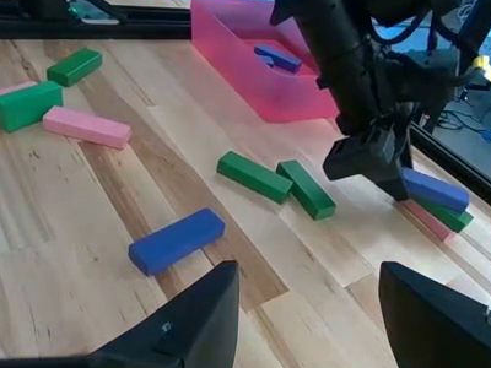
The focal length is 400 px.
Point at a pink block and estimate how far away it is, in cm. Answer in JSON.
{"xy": [65, 122], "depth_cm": 37.1}
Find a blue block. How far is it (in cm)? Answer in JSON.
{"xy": [157, 250], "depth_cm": 29.1}
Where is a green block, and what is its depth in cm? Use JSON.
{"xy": [237, 166], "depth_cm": 39.1}
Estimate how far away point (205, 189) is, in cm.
37.6
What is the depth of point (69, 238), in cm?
29.5
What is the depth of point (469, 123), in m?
2.93
